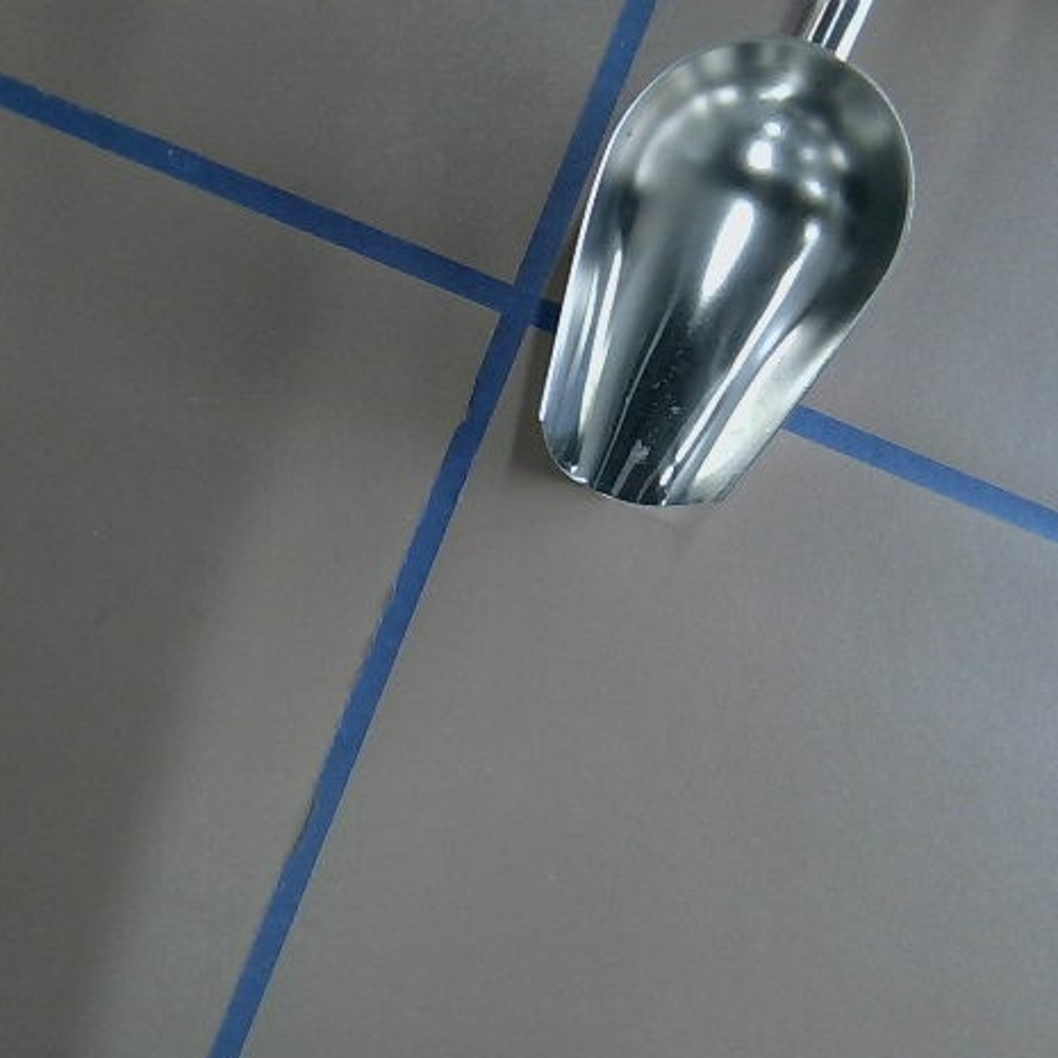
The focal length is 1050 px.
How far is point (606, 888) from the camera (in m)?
0.376
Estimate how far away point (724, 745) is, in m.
0.376
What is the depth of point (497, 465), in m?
0.363
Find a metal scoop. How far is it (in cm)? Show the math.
Pixel: (745, 221)
Endpoints: (598, 177), (860, 309)
Size in the image = sqrt((860 - 598)^2 + (309 - 177)^2) = 293 px
Physical size ≈ 9.6 cm
Distance from the camera = focal length * physical size / size in the image = 1050 * 9.6 / 293 = 34.4 cm
